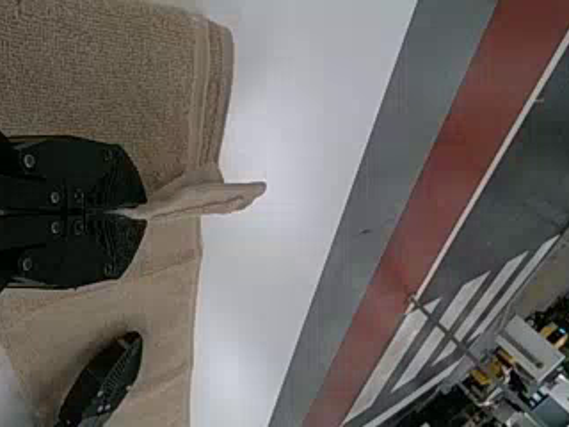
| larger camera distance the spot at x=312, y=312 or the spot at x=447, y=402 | spot at x=447, y=402 |
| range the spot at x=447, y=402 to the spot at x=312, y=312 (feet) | 25.0 |
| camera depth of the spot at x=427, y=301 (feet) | 12.8 |
